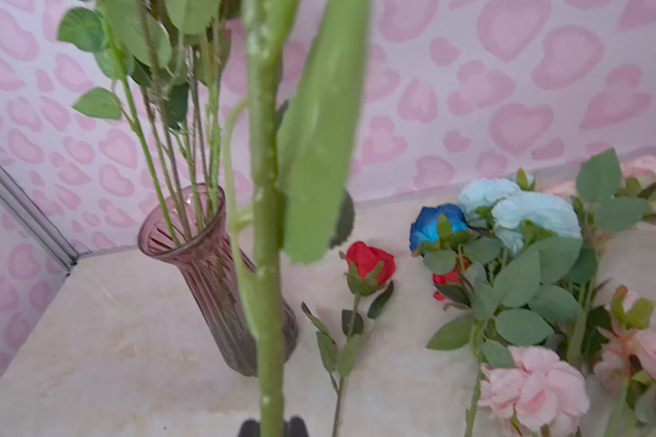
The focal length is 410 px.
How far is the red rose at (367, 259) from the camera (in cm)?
49.0
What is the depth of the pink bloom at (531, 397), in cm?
31.0
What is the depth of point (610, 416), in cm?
33.5
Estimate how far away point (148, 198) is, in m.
0.78
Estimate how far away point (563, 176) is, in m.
0.54
